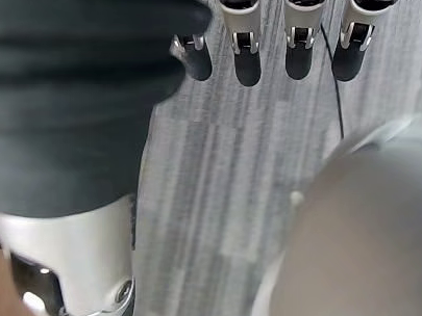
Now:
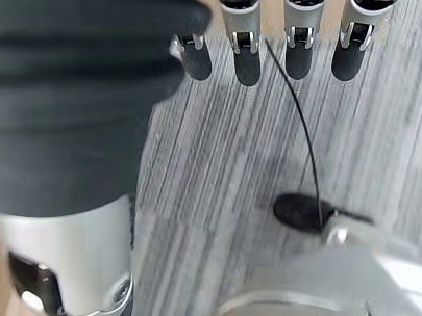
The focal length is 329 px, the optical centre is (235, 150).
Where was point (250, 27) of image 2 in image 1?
on the gripper
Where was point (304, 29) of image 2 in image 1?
on the gripper
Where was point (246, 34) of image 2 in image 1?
on the gripper
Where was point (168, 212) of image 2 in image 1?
[198, 115]
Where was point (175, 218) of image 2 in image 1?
[205, 119]
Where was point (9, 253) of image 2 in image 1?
on the gripper
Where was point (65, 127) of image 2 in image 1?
on the gripper
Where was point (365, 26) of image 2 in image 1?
on the gripper
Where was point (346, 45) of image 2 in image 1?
on the gripper
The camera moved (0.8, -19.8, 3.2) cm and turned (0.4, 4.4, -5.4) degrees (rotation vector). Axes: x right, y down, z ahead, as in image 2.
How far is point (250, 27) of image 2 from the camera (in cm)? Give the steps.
Same point in image 1: it moves with the camera, so can't triangulate
Depth ≈ 15.1 cm
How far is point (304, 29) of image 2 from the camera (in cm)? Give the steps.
Same point in image 1: it moves with the camera, so can't triangulate
Depth ≈ 15.8 cm
